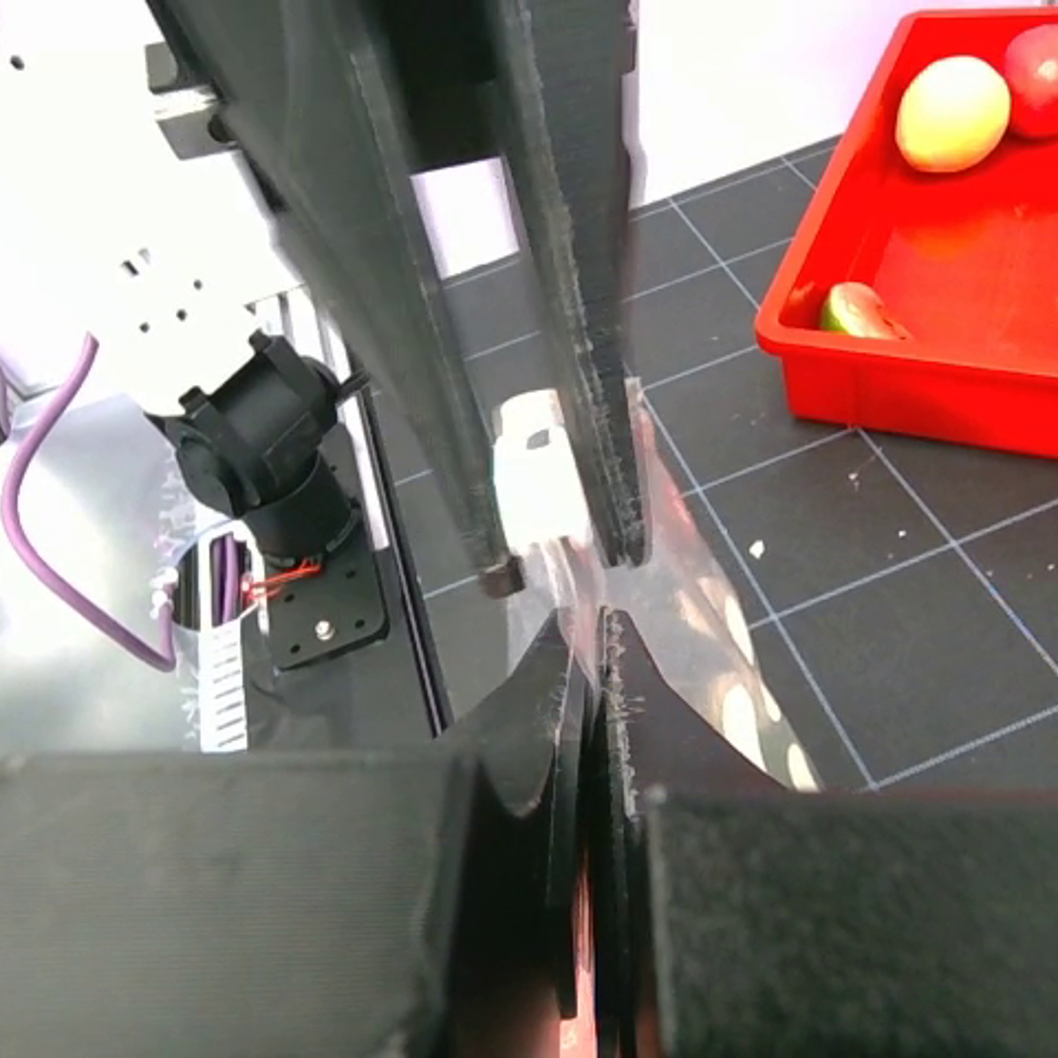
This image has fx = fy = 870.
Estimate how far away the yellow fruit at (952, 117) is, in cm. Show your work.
Physical size ≈ 8.0 cm
Edges: (914, 79), (989, 154)
Size in pixels = √((989 - 914)² + (154 - 79)²) = 106 px
Distance = focal length · physical size / size in pixels = 870 · 8.0 / 106 = 65.7 cm
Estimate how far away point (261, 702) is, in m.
0.490
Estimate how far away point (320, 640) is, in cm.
50.2
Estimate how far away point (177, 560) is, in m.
0.579
